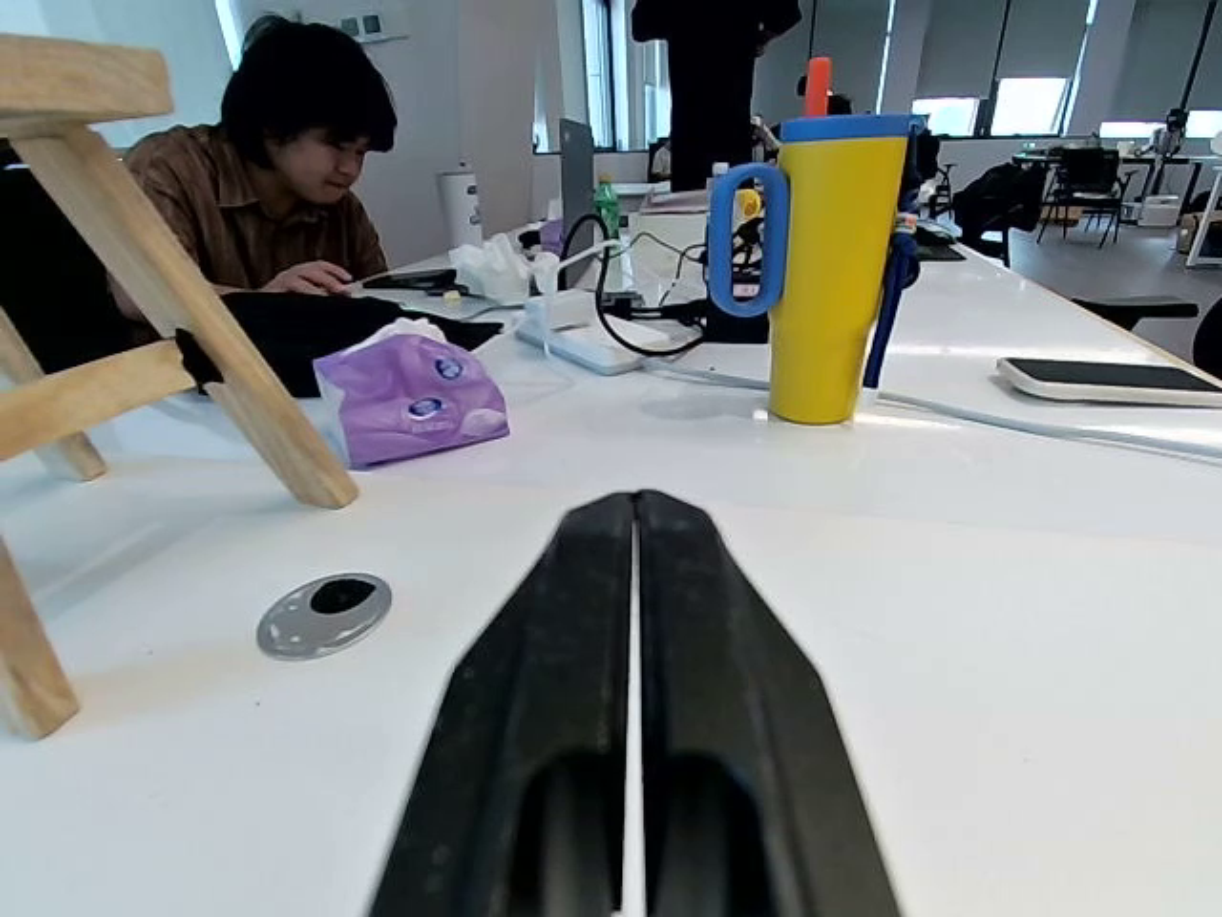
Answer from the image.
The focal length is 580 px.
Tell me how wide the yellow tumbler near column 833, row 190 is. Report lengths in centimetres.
Around 12.1 cm, I'd say.

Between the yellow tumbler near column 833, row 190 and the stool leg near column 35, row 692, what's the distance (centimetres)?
I'd say 47.9 cm.

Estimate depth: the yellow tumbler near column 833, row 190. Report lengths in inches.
Estimated at 14.9 in.

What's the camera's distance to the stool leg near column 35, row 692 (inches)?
8.5 in.

